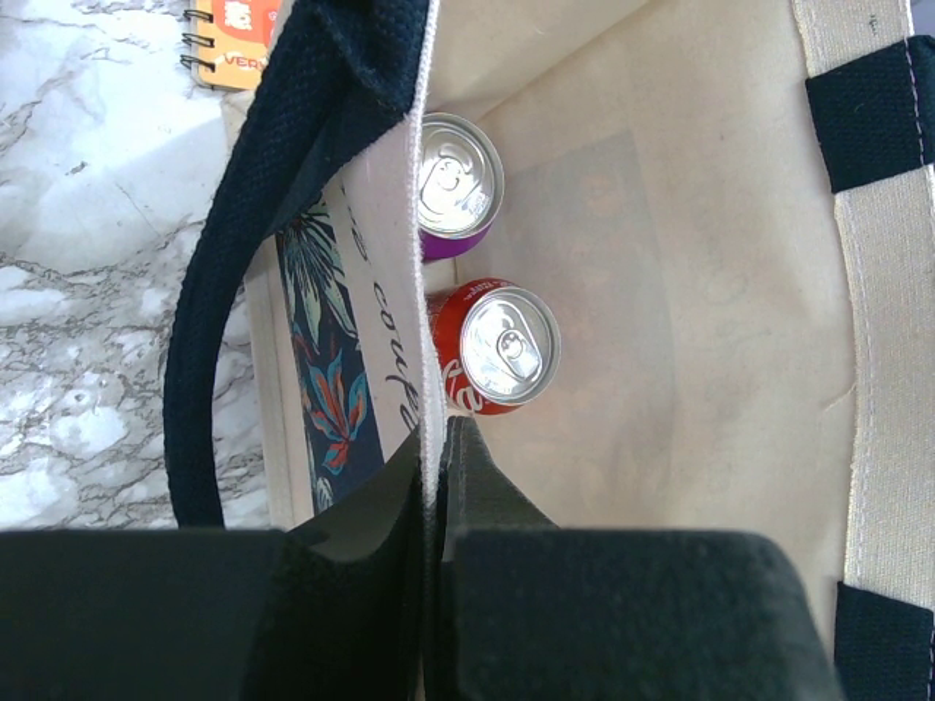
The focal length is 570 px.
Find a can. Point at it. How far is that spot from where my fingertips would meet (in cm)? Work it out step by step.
Where the fingertips would meet: at (445, 429), depth ≈ 14.9 cm
Can: at (494, 332), depth ≈ 25.7 cm
Forward = object depth - fingertip depth = 25.7 - 14.9 = 10.8 cm
Right of the fingertips ≈ 1.7 cm
Down from the fingertips ≈ -3.0 cm
Straight-line distance = √(forward² + right² + down²) = √(10.8² + 1.7² + (-3.0)²) = 11.3 cm
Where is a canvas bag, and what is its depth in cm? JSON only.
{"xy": [719, 291], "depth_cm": 24.0}
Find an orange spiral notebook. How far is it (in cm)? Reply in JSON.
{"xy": [228, 37], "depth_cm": 30.1}
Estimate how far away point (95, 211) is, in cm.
28.2
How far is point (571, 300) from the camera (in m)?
0.303
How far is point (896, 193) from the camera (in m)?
0.180
